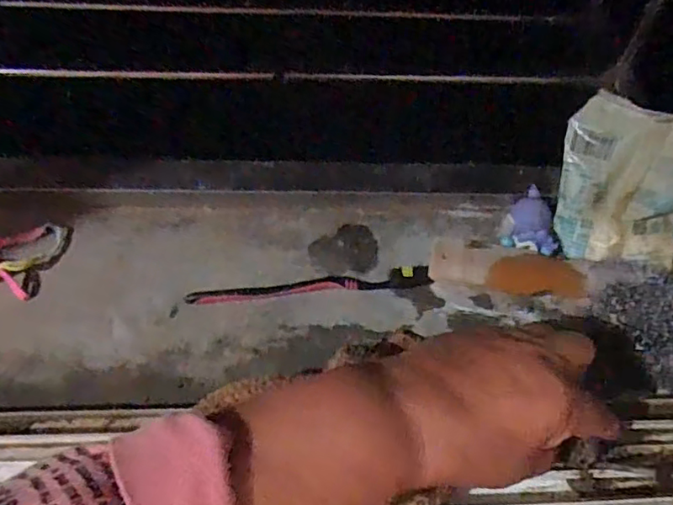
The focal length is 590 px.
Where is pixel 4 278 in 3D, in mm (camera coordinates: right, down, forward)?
(-246, 19, 453)

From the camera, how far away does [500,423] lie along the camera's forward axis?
0.945 ft

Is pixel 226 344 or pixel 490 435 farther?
pixel 226 344

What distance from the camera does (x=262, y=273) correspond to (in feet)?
1.54

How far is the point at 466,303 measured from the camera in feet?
1.49

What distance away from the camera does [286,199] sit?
19.82 inches

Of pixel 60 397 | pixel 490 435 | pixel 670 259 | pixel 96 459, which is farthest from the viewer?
pixel 670 259

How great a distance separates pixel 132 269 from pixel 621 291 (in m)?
0.37

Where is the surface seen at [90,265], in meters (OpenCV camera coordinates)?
(-0.189, 0.010, 0.466)

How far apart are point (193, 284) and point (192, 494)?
24.2cm

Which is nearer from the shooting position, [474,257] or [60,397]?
[60,397]

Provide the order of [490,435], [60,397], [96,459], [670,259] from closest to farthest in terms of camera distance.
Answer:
[96,459] → [490,435] → [60,397] → [670,259]

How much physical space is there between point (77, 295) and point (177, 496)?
0.864ft

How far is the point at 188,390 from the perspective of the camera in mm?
416

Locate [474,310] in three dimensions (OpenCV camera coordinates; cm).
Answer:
(10.7, 4.5, 45.3)

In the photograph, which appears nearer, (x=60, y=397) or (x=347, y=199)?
(x=60, y=397)

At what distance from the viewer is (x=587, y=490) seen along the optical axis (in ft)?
1.17

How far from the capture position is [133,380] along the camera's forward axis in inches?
16.55

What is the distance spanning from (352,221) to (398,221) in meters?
0.04

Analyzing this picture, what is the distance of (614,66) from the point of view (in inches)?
21.78

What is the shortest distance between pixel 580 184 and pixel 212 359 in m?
0.31

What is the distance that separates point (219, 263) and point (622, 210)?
1.048ft

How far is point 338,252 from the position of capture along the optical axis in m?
0.48
